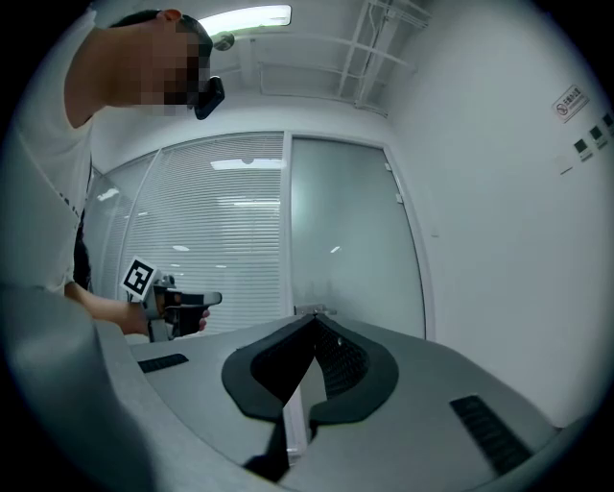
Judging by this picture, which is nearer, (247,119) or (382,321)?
(382,321)

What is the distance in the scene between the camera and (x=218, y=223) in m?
0.799

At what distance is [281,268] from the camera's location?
2.464 feet

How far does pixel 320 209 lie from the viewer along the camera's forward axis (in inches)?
38.48

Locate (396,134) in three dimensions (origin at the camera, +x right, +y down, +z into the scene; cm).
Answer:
(114.8, -140.8, 143.6)

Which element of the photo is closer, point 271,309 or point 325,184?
point 271,309

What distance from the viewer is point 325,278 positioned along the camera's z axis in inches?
32.39

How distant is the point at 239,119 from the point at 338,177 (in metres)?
1.213

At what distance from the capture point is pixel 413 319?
81.0 cm

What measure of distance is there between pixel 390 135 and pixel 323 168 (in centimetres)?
125.9

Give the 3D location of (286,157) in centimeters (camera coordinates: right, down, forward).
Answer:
(-16.8, -66.8, 102.6)

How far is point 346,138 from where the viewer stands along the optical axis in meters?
1.246

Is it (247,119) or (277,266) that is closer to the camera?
(277,266)

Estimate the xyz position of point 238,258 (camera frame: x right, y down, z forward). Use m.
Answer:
(-0.385, 0.089, 0.753)

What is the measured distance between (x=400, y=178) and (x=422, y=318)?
122.3 centimetres

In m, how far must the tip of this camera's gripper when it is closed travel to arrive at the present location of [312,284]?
0.716

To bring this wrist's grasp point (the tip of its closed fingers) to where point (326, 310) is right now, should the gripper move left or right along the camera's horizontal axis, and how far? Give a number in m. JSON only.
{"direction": "right", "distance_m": 0.112}

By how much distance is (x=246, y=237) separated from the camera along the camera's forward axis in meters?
0.794

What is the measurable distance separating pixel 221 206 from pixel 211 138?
798mm

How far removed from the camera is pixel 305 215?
939mm

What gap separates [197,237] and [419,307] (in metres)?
1.564

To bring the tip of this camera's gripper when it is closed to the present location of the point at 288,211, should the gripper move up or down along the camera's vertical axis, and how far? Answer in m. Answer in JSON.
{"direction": "up", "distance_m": 0.244}

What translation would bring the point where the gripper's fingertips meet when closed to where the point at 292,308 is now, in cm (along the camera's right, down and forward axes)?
(-7.5, 29.0, 60.3)

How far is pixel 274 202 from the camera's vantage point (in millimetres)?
887

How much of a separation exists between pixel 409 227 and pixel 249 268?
1210 millimetres
